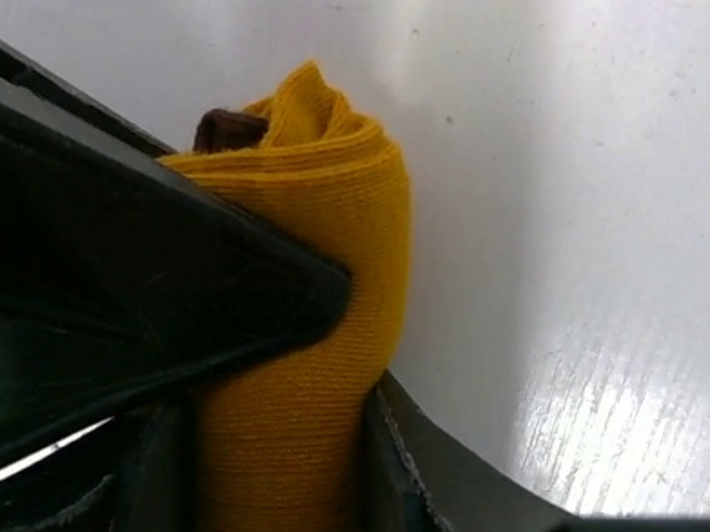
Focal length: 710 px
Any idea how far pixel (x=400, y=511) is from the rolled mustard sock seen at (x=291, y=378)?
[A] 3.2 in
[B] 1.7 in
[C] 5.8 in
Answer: B
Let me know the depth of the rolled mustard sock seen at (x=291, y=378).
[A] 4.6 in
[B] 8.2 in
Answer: A
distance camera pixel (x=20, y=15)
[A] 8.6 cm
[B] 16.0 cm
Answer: B
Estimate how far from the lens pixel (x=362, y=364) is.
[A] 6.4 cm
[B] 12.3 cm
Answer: B
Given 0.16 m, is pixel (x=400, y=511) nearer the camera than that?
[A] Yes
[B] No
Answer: A
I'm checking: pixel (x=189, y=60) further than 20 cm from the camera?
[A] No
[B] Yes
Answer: A
